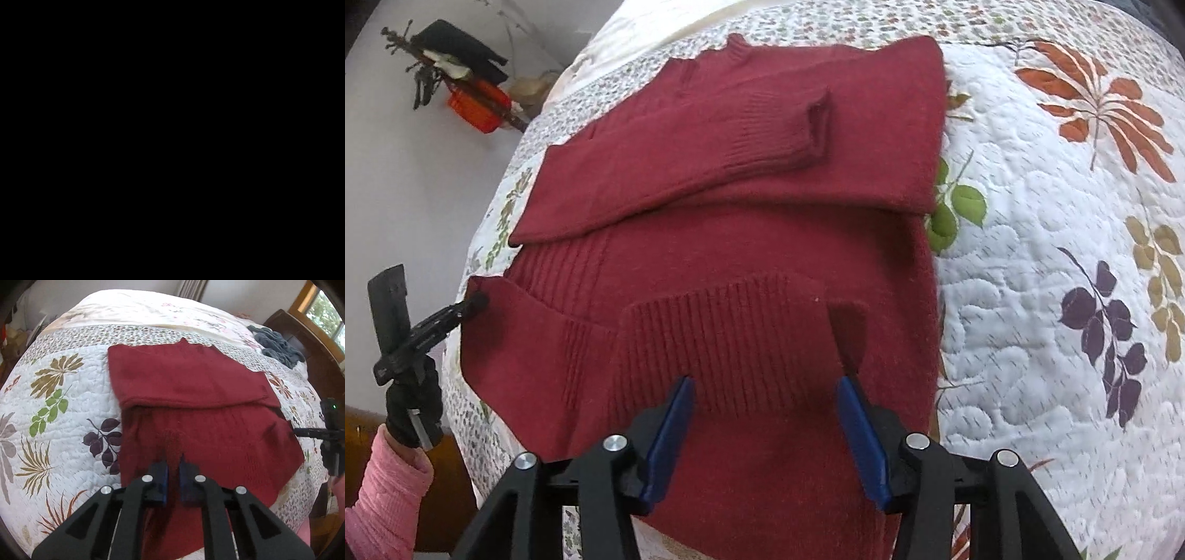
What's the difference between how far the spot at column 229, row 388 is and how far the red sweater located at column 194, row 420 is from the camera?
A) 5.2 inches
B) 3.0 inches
B) 3.0 inches
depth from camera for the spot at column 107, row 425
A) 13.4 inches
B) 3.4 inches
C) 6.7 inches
C) 6.7 inches
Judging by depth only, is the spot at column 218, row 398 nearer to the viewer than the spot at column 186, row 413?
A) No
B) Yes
A) No
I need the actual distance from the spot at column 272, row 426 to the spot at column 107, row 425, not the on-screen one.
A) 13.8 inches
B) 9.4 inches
A) 13.8 inches
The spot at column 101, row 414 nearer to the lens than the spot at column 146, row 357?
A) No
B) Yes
B) Yes
